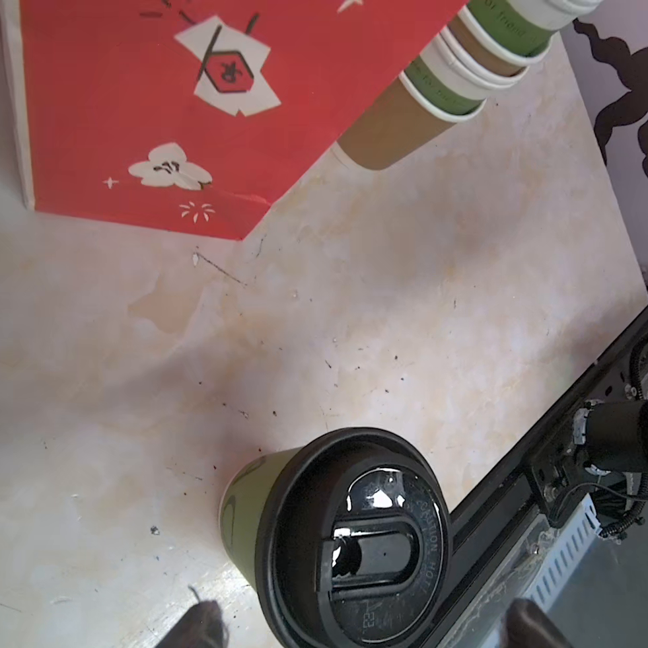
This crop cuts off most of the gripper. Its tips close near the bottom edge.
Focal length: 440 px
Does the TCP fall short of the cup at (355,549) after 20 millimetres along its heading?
yes
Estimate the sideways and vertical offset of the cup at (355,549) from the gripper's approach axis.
1 millimetre to the right / 36 millimetres down
